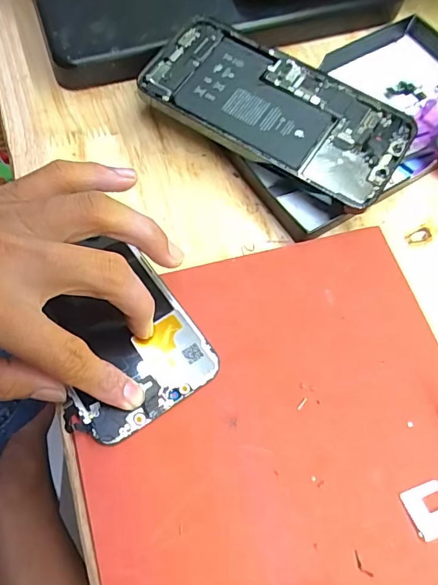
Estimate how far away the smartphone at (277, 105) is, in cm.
26.2
